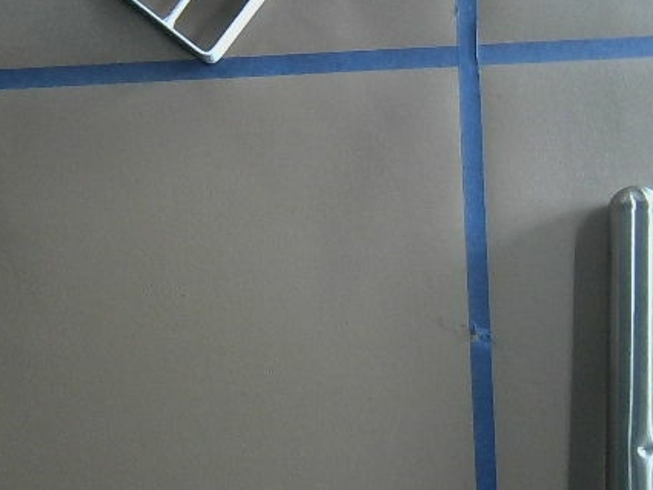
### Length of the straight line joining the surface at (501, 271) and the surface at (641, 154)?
~8.7 centimetres

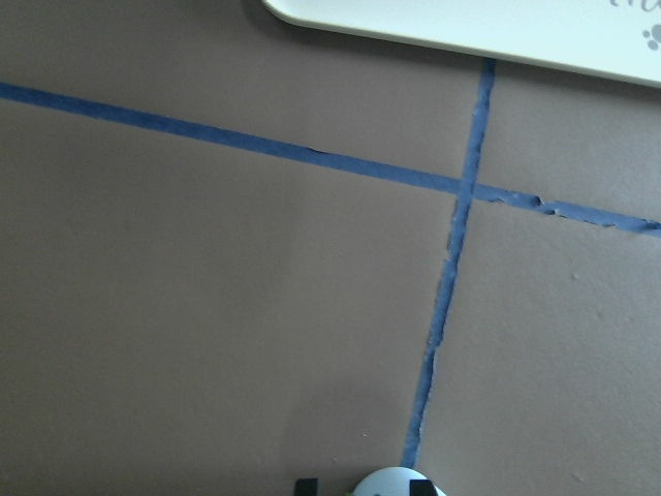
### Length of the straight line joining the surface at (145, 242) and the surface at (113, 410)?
~10.1 centimetres

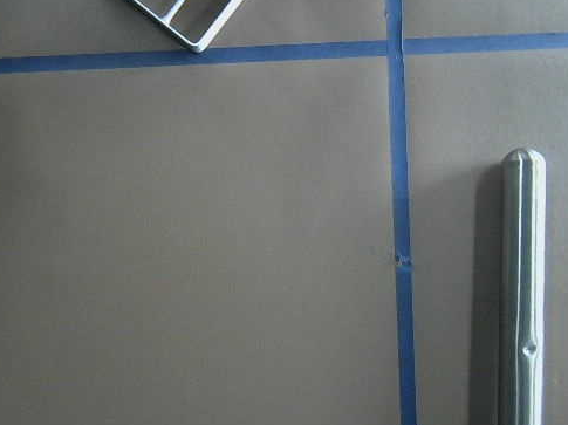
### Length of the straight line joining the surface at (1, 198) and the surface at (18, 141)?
~3.8 centimetres

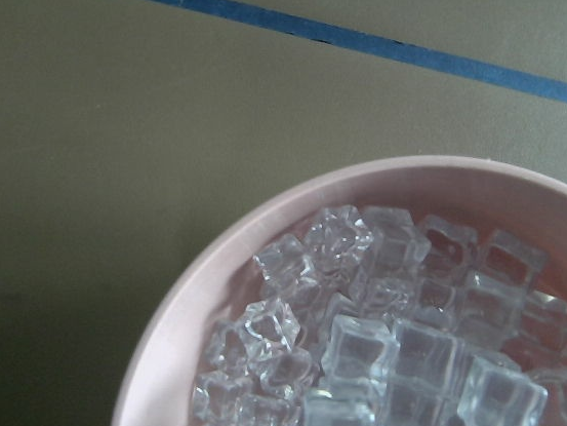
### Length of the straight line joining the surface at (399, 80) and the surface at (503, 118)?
~6.5 centimetres

